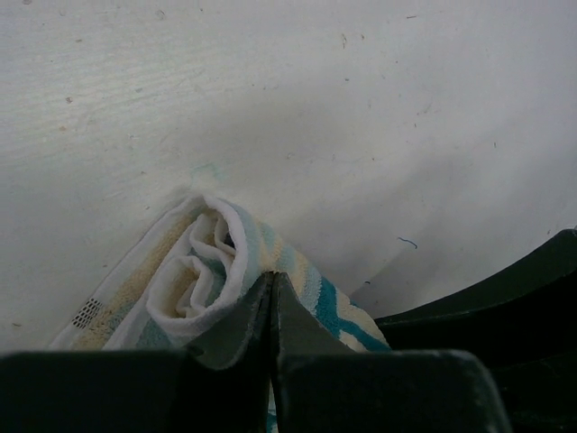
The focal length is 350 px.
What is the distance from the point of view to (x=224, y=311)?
0.12 meters

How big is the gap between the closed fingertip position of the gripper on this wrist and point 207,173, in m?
0.05

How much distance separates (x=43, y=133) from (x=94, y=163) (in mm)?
17

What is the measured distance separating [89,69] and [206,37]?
0.156ft

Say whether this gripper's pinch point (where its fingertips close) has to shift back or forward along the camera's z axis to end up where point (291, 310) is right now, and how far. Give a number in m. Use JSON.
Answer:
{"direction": "back", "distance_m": 0.048}

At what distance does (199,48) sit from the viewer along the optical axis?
0.14 m

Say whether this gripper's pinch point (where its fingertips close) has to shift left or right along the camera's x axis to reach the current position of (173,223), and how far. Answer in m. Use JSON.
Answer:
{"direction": "left", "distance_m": 0.041}

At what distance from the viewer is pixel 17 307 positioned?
11.6 centimetres

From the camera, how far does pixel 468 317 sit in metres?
0.15

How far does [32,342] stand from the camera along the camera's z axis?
0.12m

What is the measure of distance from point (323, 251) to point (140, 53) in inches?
4.94

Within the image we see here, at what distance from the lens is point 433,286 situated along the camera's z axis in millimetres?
263

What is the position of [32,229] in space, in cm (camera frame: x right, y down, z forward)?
(-8.7, 0.3, 11.6)

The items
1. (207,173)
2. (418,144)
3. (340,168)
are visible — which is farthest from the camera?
(418,144)

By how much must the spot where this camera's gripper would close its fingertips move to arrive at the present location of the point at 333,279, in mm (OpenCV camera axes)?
(30, 10, 52)

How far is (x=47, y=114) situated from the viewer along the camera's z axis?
0.378 feet

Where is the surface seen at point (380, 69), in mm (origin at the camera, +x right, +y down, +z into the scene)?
(51, -89, 206)

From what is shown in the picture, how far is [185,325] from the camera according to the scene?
0.385 feet

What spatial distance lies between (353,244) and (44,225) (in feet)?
0.49

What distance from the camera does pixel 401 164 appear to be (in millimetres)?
227

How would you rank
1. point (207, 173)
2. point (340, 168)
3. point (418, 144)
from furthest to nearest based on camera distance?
point (418, 144) > point (340, 168) > point (207, 173)

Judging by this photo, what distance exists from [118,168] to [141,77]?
3.5 cm

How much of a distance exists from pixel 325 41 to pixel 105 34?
0.10 meters

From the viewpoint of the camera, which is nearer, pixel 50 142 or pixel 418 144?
pixel 50 142

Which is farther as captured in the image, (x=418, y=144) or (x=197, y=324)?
(x=418, y=144)

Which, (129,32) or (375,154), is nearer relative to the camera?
(129,32)

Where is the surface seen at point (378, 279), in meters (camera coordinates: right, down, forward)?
(0.053, 0.038, 0.224)
